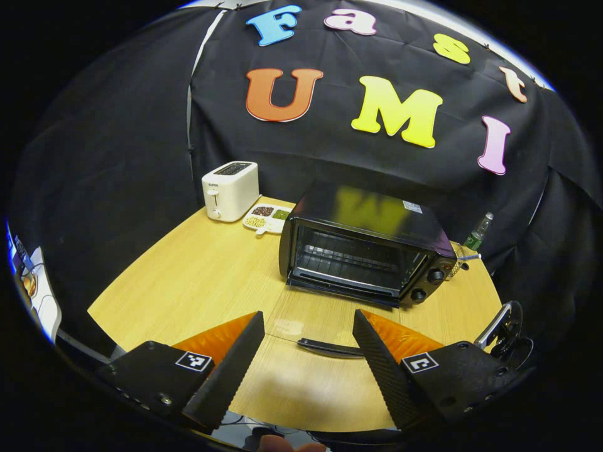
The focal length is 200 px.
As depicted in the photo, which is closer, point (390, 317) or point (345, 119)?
point (390, 317)

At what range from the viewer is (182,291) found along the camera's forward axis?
359mm

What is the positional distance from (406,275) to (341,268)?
140 millimetres

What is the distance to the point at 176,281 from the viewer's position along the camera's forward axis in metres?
0.378

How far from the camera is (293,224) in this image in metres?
0.336

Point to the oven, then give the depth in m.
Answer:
(366, 248), 0.466 m

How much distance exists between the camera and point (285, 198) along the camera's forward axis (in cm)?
84.2

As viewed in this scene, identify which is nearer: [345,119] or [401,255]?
[401,255]

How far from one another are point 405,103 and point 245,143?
646 millimetres

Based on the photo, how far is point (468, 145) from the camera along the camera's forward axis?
0.523 metres

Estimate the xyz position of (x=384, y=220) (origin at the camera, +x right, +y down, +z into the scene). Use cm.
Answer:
(15.0, -1.3, 34.5)

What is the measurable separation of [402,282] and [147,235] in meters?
0.939

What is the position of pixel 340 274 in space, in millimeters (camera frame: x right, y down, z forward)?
(80, 116, 403)

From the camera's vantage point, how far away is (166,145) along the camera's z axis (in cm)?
60.6

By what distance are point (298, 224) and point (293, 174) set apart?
0.501 m

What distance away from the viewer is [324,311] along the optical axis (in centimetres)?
36.6

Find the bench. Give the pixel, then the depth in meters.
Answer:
[196,282], 0.389 meters

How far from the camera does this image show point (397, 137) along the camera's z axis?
0.615m

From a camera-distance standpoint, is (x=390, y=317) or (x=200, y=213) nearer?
(x=390, y=317)
